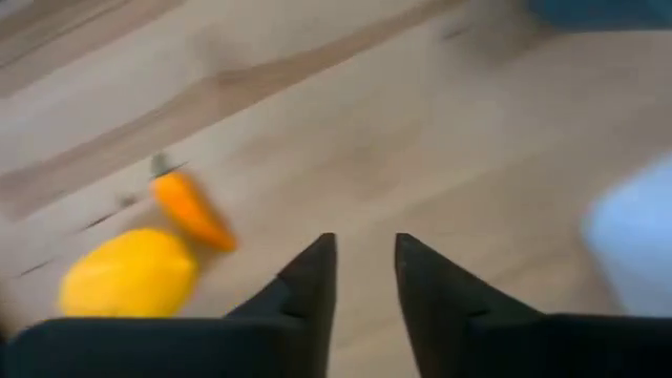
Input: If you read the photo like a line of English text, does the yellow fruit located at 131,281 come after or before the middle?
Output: Before.
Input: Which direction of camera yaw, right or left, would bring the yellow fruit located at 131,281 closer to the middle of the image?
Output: Left.
